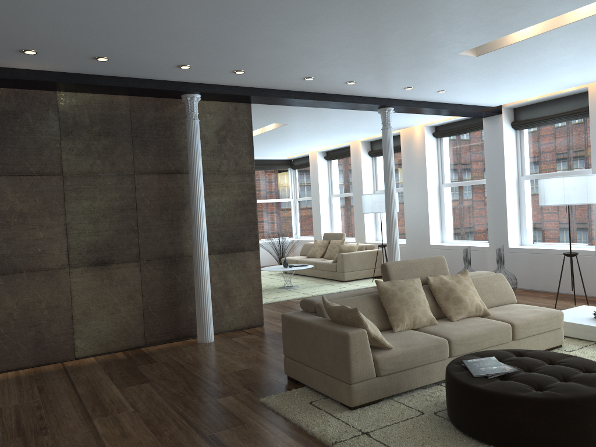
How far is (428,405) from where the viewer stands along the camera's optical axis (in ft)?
12.2

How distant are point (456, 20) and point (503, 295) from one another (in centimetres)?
277

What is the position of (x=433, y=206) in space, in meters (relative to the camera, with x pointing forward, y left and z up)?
(10.18, -2.67, 0.34)

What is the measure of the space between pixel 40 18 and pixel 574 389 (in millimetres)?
4344

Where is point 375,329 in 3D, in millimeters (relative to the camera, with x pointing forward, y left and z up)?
(3938, -588, -806)

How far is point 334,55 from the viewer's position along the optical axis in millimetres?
5105

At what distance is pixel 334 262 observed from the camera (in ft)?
34.6

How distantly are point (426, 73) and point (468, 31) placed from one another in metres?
1.38

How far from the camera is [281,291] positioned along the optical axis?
372 inches

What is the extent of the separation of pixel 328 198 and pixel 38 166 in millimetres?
8907

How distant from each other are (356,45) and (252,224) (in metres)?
2.75

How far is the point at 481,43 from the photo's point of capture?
5.00 m

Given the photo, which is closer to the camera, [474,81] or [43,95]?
[43,95]

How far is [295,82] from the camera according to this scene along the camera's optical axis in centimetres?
610

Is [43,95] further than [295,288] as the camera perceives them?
No

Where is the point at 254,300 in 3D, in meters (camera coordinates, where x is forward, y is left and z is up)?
(6.68, 0.57, -0.99)

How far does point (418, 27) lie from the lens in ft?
14.6

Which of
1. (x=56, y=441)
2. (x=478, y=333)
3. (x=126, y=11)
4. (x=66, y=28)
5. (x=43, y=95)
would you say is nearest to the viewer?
(x=56, y=441)

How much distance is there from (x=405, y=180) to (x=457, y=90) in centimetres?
370

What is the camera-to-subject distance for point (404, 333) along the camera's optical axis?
4.37 meters

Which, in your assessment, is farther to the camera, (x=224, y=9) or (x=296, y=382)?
(x=296, y=382)

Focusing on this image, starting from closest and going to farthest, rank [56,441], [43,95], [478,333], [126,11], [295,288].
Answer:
[56,441] < [126,11] < [478,333] < [43,95] < [295,288]

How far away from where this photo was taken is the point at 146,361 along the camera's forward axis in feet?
17.7
